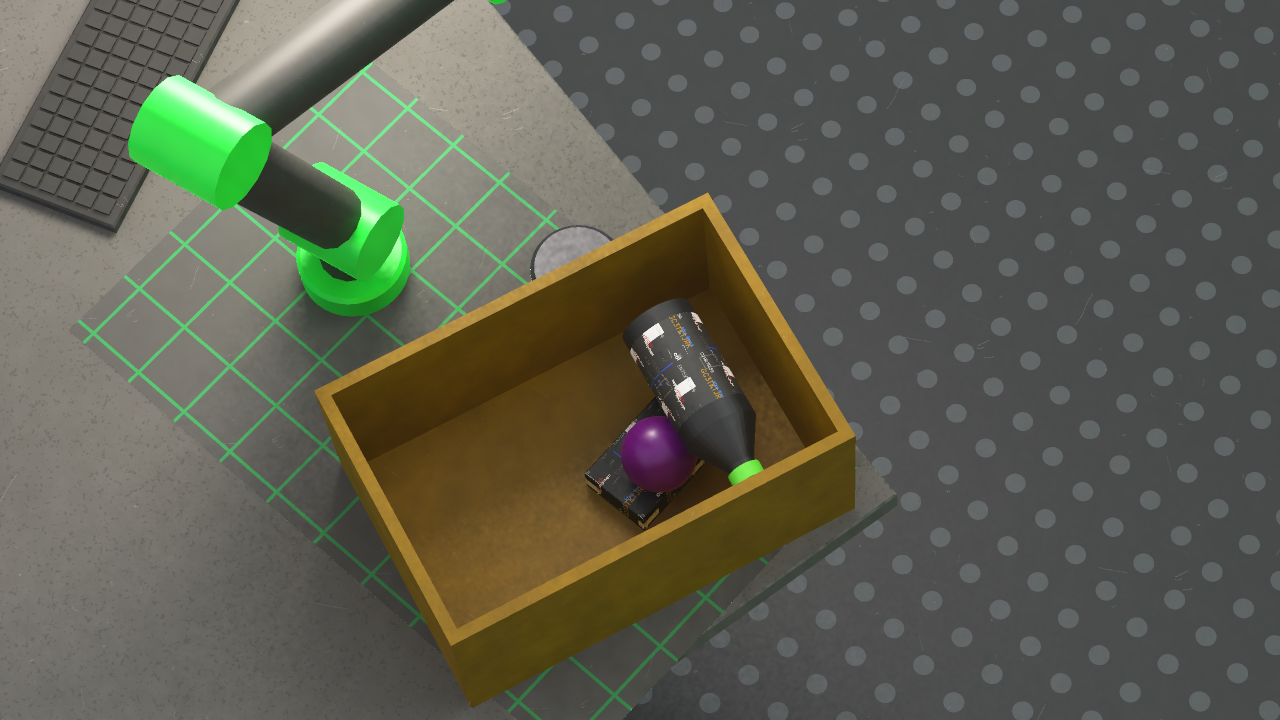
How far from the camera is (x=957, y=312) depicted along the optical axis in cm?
393.9

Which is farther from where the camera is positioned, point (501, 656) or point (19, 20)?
point (19, 20)

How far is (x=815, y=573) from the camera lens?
12.539 feet

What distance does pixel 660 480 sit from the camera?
2.920 m

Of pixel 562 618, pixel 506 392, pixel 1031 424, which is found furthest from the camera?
pixel 1031 424

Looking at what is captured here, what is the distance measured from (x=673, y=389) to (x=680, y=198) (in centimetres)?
114.6

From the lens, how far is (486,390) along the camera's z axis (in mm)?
3021

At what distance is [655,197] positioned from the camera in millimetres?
4020

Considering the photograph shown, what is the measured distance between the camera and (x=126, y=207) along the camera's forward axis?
3.131 m

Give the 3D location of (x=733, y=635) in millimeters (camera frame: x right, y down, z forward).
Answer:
(105, 309, 3798)

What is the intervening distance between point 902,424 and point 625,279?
0.984 m

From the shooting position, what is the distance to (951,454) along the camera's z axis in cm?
387.0

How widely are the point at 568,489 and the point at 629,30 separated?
122.2 cm

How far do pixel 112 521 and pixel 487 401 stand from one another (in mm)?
351

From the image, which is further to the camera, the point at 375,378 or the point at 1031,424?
the point at 1031,424

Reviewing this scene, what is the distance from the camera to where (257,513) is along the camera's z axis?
301.4 centimetres

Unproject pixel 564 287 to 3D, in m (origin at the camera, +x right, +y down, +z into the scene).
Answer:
(-0.065, -0.062, 2.918)
